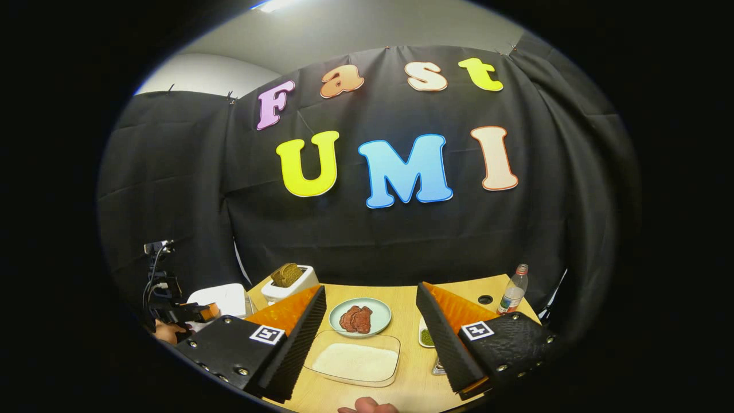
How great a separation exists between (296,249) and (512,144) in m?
1.145

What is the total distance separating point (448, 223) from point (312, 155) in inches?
26.09

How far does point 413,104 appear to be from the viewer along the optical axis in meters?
0.638

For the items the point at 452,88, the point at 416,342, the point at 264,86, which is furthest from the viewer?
the point at 264,86

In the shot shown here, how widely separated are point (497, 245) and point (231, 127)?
155.7 cm

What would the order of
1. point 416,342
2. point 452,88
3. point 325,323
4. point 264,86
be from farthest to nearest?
point 264,86
point 452,88
point 325,323
point 416,342

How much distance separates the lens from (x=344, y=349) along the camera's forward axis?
35.3 centimetres

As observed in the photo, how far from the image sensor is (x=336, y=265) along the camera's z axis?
822 mm

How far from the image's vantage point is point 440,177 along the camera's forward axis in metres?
0.672

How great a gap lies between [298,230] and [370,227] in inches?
13.70

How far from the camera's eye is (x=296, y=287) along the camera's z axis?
483 mm

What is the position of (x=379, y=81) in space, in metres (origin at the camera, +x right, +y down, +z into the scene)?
(0.049, -0.663, 0.646)

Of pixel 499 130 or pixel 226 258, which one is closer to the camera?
pixel 499 130

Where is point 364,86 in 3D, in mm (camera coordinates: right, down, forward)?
(-19, -640, 662)

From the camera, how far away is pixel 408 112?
651 millimetres

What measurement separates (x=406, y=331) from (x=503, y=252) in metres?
0.565

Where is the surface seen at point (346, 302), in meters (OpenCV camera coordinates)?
(-0.077, 0.368, 0.572)

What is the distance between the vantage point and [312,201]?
0.790m

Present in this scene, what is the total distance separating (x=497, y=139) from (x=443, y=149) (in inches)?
10.30

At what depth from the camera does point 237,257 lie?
88.8 cm

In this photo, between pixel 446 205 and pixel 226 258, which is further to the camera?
pixel 226 258

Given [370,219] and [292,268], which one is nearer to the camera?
[292,268]

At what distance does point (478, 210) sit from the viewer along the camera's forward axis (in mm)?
648
